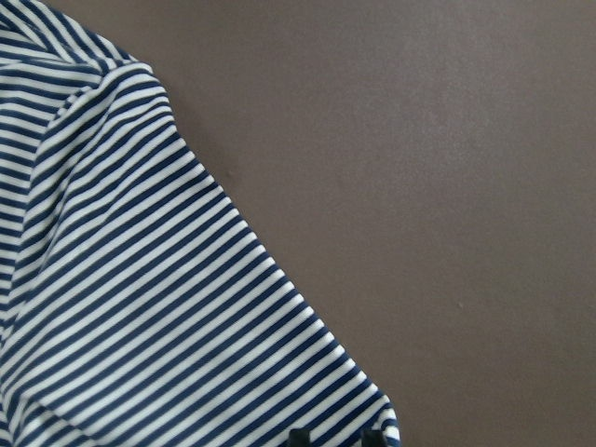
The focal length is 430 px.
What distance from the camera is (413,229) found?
6.83 inches

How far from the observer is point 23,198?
18.2 cm

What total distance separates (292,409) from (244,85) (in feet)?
0.441

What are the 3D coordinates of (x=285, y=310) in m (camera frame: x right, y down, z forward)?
(-0.005, 0.035, 0.169)

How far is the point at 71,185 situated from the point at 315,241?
10.3cm

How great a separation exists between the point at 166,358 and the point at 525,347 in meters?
0.138

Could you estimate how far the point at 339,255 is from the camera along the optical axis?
0.571 feet

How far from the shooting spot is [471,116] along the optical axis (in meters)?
0.179

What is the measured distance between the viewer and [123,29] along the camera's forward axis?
196 millimetres

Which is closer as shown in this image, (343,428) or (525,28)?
(343,428)

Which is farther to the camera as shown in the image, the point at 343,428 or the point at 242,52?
the point at 242,52

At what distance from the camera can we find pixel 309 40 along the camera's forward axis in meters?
0.188

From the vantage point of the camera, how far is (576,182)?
6.76 inches

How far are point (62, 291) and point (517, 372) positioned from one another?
0.179m

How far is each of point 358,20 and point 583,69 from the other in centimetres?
9.6

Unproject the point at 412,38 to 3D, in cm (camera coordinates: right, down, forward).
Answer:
(4.9, -7.9, 18.5)

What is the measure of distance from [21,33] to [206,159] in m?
0.103

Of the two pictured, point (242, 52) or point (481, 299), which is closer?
point (481, 299)

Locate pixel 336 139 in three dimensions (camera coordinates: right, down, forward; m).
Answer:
(0.016, -0.035, 0.181)

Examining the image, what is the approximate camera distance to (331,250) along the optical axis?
17.4 centimetres

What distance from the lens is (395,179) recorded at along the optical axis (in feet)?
0.580
